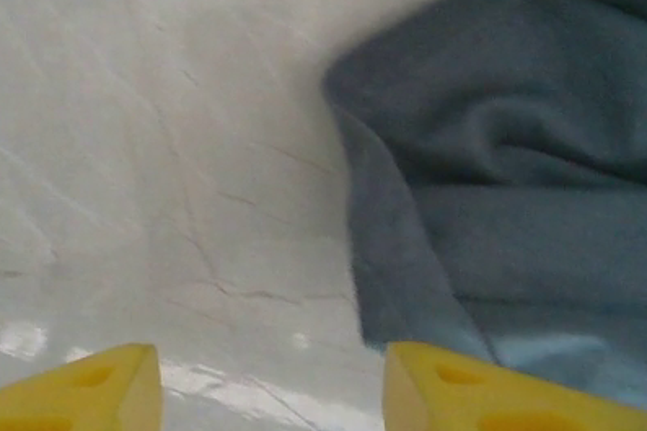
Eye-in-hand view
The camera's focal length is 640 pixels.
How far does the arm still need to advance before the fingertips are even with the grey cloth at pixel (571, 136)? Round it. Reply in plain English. To be level with the grey cloth at pixel (571, 136), the gripper must still advance 9 cm.
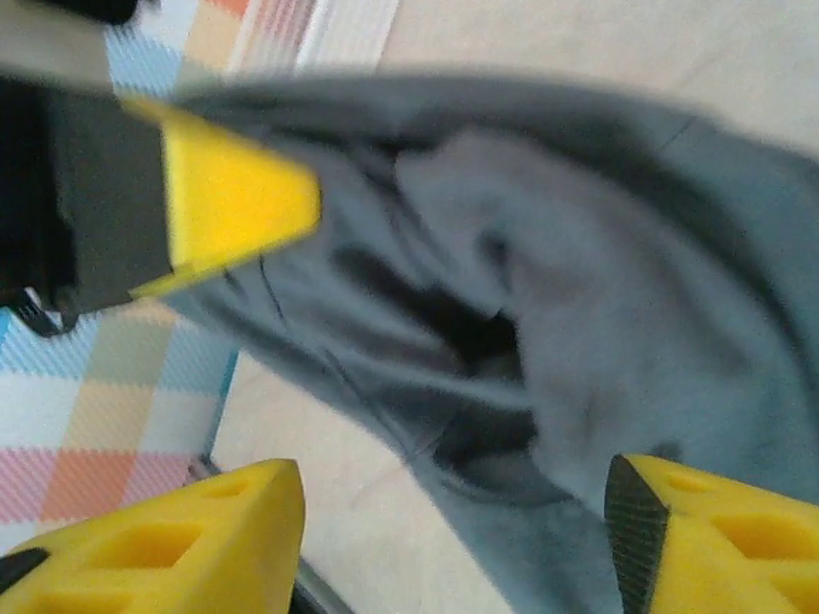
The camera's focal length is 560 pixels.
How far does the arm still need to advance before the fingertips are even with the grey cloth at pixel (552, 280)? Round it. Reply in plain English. To be level with the grey cloth at pixel (552, 280), the gripper must still advance 8 cm.
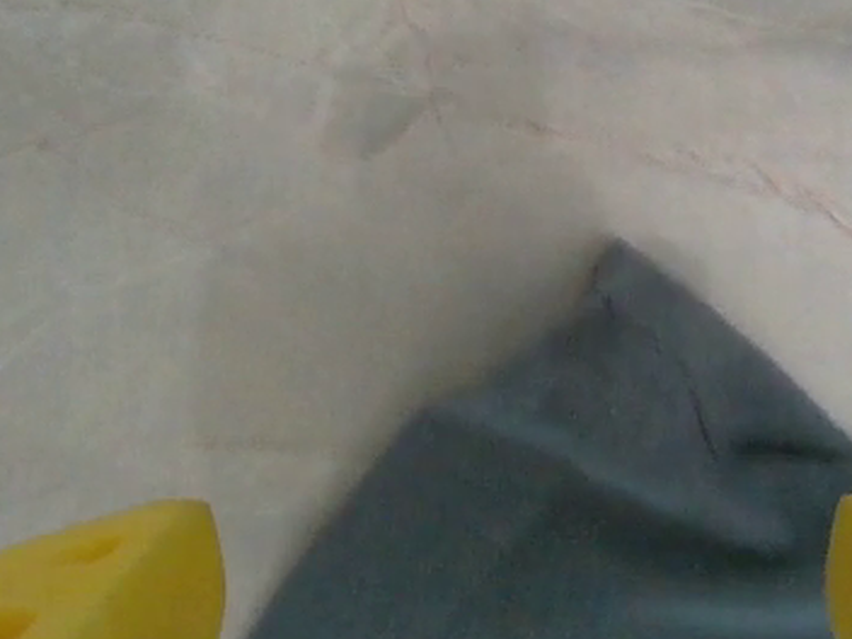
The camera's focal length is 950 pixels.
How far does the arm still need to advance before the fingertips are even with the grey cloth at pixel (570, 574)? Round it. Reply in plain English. To be level with the grey cloth at pixel (570, 574), the gripper must still advance 3 cm.
